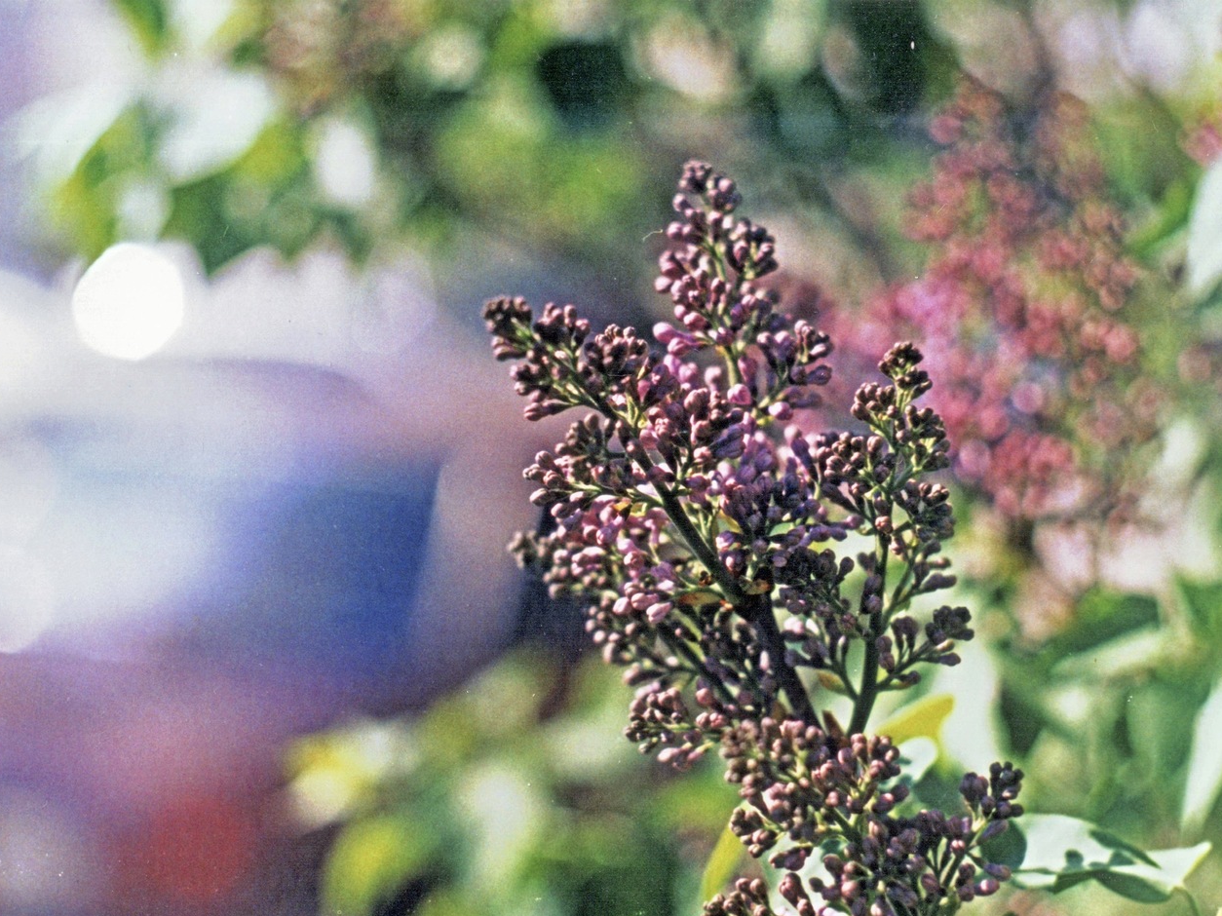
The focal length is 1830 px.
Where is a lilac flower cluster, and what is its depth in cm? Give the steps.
Position in the image: (1023, 308)
Opposite edges: (983, 86), (1058, 516)
Apparent size = √((1058 − 983)² + (516 − 86)²) = 436 px
True size ≈ 13.8 cm
Depth = focal length × true size / apparent size = 1830 × 13.8 / 436 = 57.9 cm
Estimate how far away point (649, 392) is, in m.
0.382
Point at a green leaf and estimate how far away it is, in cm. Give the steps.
Position in the image: (1100, 860)
Opposite edges: (1027, 849), (1189, 872)
Apparent size = √((1189 − 1027)² + (872 − 849)²) = 164 px
True size ≈ 3.9 cm
Depth = focal length × true size / apparent size = 1830 × 3.9 / 164 = 43.5 cm
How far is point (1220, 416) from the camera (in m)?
0.583
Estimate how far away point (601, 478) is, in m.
0.384
